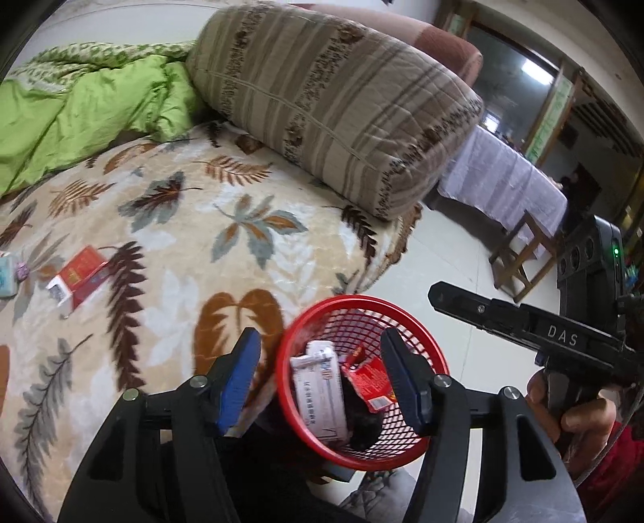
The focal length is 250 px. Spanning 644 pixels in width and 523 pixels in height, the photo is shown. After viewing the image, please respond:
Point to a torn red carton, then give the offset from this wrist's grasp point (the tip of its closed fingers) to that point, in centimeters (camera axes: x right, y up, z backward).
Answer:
(372, 380), offset (7.2, -12.1, -18.2)

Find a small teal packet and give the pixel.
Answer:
(7, 276)

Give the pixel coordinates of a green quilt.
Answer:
(81,117)

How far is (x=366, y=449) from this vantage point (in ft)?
0.828

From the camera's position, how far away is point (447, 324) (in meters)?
0.968

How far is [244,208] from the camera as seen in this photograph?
0.380 metres

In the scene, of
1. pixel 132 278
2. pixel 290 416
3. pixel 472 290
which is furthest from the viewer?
pixel 472 290

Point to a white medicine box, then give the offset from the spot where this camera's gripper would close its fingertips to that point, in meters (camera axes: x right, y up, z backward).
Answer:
[320, 392], offset (-0.001, -0.110, -0.131)

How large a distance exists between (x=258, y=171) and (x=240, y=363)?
0.476 metres

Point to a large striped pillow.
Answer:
(330,97)

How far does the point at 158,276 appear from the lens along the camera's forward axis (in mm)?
243

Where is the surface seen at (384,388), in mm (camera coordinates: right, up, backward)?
(86, -162, -299)

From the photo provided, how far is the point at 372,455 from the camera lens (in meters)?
0.212

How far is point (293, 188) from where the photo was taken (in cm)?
46.9

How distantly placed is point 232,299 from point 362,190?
304 millimetres

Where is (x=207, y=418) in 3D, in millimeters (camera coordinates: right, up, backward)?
(-35, -46, -60)

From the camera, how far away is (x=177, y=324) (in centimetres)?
21.5

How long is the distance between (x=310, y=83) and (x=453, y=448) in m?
0.547

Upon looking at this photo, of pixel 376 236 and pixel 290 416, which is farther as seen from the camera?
pixel 376 236

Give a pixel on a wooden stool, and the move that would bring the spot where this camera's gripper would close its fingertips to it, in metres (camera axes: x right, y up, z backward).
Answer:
(523, 254), offset (1.273, 0.124, -1.038)

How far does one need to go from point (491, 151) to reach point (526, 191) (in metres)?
0.393

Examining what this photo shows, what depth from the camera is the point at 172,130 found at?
0.477 metres
